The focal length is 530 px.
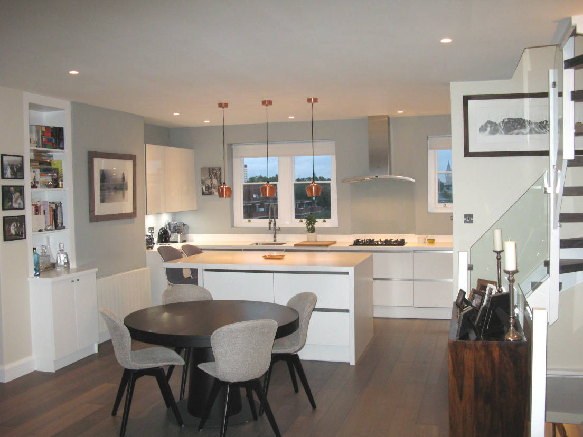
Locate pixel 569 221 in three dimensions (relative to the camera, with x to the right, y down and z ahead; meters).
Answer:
(2.02, 0.02, 3.83)

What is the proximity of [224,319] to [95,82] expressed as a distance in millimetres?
2464

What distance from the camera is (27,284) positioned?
4973mm

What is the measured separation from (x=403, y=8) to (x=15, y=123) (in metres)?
3.70

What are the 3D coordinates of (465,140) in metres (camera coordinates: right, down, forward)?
(1.68, -0.75, 5.08)

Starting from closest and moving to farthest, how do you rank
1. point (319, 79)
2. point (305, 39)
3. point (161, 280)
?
point (305, 39)
point (319, 79)
point (161, 280)

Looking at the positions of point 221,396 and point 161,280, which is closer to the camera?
point 221,396

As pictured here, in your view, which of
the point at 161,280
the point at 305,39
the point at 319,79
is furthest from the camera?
the point at 161,280

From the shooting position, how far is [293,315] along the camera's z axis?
381cm

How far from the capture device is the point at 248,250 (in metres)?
7.20

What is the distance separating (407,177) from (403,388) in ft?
11.5

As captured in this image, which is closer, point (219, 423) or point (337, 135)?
point (219, 423)

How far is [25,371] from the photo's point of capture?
16.0 ft

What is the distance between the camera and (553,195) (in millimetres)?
3715

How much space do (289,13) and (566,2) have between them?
5.01 feet

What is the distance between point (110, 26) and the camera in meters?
3.17

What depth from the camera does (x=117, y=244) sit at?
20.3 feet

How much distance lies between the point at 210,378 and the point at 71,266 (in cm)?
253

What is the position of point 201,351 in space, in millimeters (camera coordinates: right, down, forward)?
(-646, 962, 3803)

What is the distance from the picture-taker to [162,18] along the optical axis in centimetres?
304

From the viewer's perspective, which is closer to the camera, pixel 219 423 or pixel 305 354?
pixel 219 423

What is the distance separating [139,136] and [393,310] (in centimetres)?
390

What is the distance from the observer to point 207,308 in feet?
13.5
